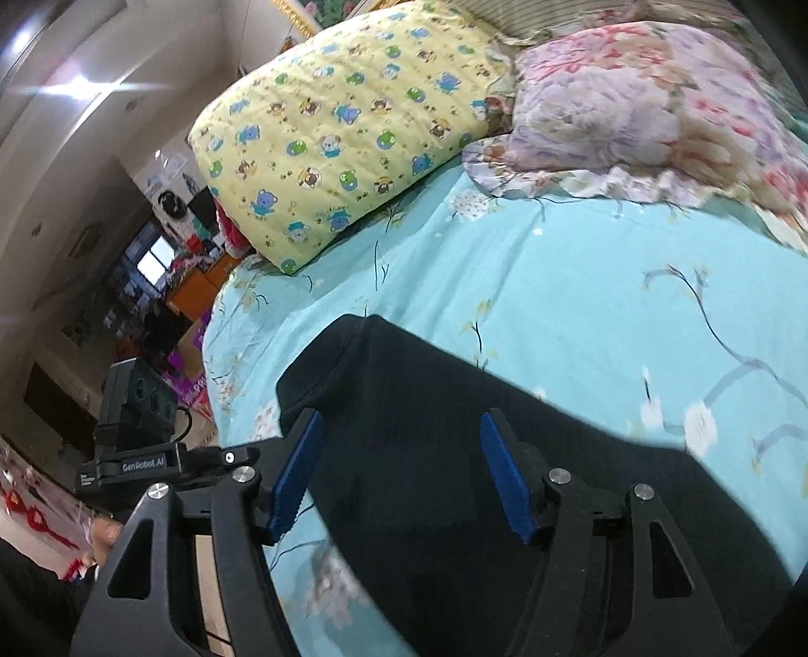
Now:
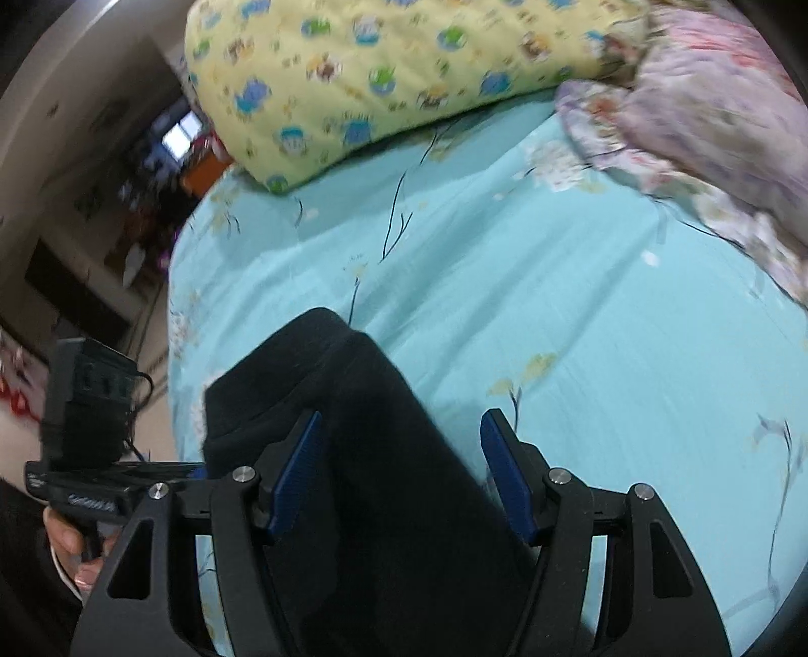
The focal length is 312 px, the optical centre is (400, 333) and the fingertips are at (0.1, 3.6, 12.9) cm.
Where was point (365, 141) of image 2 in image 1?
[345, 225]
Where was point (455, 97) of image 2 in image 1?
[398, 181]
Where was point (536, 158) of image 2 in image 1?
[457, 204]
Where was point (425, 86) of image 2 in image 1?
[377, 178]
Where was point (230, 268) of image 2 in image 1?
[265, 330]
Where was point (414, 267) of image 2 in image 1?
[398, 287]
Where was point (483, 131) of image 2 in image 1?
[421, 199]
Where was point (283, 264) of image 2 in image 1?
[308, 315]
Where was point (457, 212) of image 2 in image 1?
[416, 249]
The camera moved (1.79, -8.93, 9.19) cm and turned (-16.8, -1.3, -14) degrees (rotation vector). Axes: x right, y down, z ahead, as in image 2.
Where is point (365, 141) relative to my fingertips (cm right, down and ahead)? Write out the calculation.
Same point in image 1: (345, 225)
Lens distortion: too large to triangulate
Depth ≈ 25.8 cm
Right of the camera ≈ -3.4 cm
Down from the camera ≈ -18.4 cm
Offset = (right, down, depth) - fingertips = (-3.4, -18.4, 25.8) - (0.1, 3.6, 12.9) = (-3.5, -22.0, 12.9) cm
Between the fingers? no
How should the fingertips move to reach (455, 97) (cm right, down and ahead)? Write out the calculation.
Same point in image 1: (398, 181)
Lens distortion: too large to triangulate
Depth ≈ 21.9 cm
Right of the camera ≈ 4.9 cm
Down from the camera ≈ -21.2 cm
Offset = (right, down, depth) - fingertips = (4.9, -21.2, 21.9) - (0.1, 3.6, 12.9) = (4.8, -24.8, 9.0) cm
Between the fingers? no
